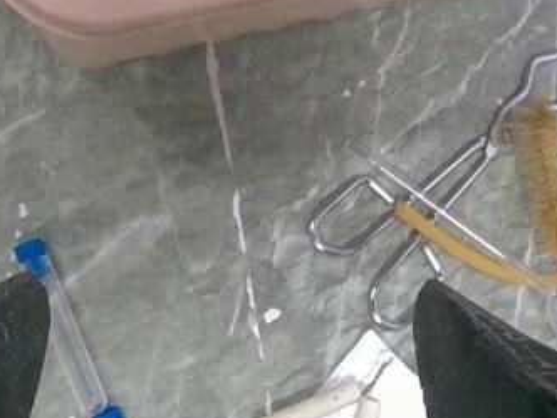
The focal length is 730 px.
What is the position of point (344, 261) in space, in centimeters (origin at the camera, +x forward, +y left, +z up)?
(37.4, -3.4, -2.7)

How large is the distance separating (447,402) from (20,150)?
0.854 feet

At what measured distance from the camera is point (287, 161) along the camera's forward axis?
369 mm

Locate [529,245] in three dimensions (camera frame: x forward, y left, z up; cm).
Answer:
(40.8, -14.0, -2.1)

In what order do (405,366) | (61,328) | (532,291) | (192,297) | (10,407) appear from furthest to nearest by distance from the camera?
(532,291), (405,366), (192,297), (61,328), (10,407)

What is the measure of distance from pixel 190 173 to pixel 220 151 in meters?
0.019

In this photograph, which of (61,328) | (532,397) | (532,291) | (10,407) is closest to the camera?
(532,397)

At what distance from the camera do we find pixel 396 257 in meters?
0.378

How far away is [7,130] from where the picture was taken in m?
0.329

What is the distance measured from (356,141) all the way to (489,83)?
90 millimetres

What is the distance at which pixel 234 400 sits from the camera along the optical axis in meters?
0.350

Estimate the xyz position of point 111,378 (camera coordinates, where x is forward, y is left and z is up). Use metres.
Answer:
(0.333, 0.077, -0.078)

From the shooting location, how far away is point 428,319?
13.8 cm

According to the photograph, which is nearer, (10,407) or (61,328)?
(10,407)

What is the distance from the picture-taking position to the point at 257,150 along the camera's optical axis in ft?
1.196

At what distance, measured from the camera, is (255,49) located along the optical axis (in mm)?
369

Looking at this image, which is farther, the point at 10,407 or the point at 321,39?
the point at 321,39

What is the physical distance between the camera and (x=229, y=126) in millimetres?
361

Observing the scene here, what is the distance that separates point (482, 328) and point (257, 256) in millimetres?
250

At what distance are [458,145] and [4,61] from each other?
238 mm

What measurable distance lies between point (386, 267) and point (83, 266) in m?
0.154

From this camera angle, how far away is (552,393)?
3.45 inches

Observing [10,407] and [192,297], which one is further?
[192,297]
